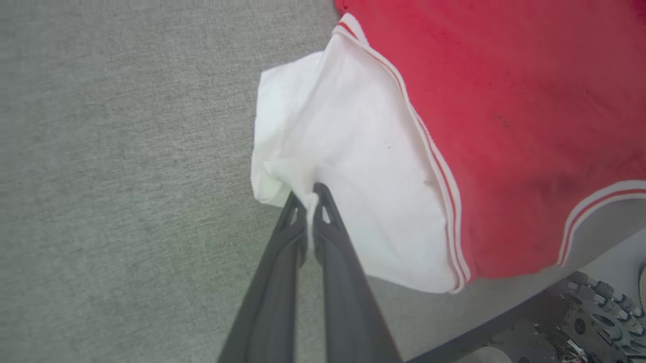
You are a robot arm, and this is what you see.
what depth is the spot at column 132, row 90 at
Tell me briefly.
The z-distance from the camera to the spot at column 132, row 90 is 12.3 centimeters.
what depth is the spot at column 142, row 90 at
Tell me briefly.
The z-distance from the camera to the spot at column 142, row 90 is 12.4 centimeters.
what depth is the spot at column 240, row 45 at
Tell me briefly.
The z-distance from the camera to the spot at column 240, row 45 is 13.7 centimeters.
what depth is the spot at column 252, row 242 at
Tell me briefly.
The z-distance from the camera to the spot at column 252, row 242 is 12.6 centimeters.
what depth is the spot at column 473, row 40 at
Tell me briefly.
The z-distance from the camera to the spot at column 473, row 40 is 16.4 centimeters.
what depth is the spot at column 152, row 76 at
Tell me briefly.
The z-distance from the camera to the spot at column 152, row 76 is 12.6 centimeters.
